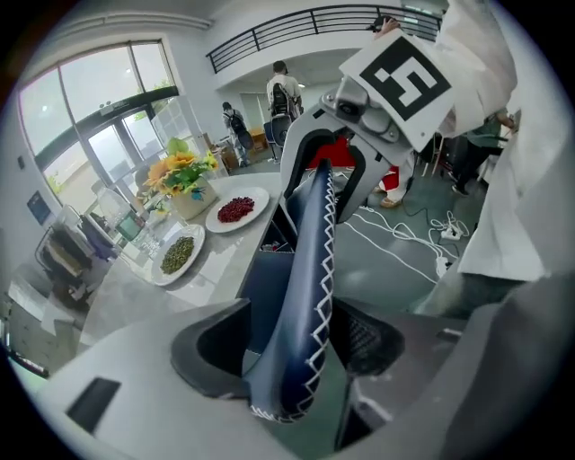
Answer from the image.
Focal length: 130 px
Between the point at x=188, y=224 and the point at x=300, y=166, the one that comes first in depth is the point at x=300, y=166.
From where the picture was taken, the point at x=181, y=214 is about 31.3 centimetres away.
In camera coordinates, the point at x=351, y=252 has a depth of 98.5 centimetres.
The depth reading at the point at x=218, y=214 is 28.4 centimetres.
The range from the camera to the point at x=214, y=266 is 20.1 centimetres.
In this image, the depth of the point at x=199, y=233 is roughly 25.7 centimetres.
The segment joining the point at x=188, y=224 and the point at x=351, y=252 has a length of 102.2 centimetres.
